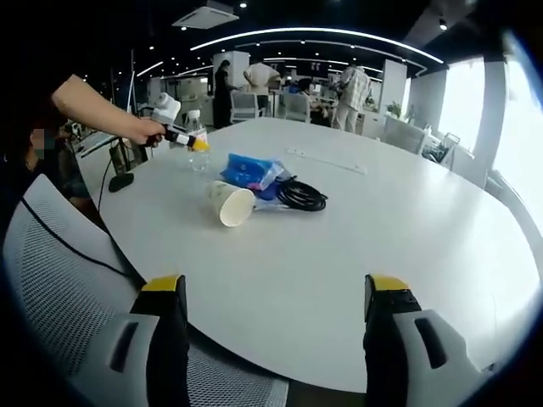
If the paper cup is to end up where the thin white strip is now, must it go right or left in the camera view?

right

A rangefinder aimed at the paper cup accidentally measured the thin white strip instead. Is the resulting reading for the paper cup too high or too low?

too high

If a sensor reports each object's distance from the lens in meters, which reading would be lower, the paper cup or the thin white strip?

the paper cup

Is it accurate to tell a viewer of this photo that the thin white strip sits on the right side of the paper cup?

yes

